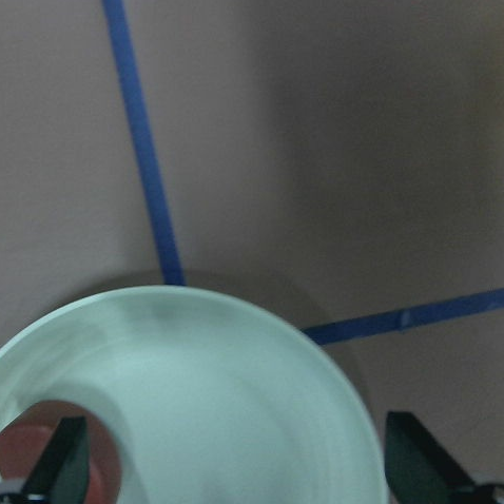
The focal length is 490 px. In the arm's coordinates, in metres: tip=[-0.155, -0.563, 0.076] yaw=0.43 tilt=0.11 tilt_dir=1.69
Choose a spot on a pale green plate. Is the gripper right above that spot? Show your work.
Pale green plate: pixel (226, 408)
Going straight down, the gripper lands at: (217, 371)
Error right in the picture: about 0.004 m
Error up in the picture: about -0.020 m
Picture right, in the arm's axes = (cos(yaw), sin(yaw)) = (cos(0.43), sin(0.43)) = (0.909, 0.417)
Picture up, in the arm's axes = (-sin(yaw), cos(yaw)) = (-0.417, 0.909)
Move = error right * picture right + error up * picture up = 0.004 * (0.909, 0.417) + (-0.020) * (-0.417, 0.909) = (0.012, -0.017) m
Target = tip + move = (-0.155, -0.563) + (0.012, -0.017) = (-0.143, -0.580) m
Length of the move = sqrt(0.012^2 + (-0.017)^2) = 0.021 m
Lined up (within 0.02 m)? 0.021 >= 0.02, so no
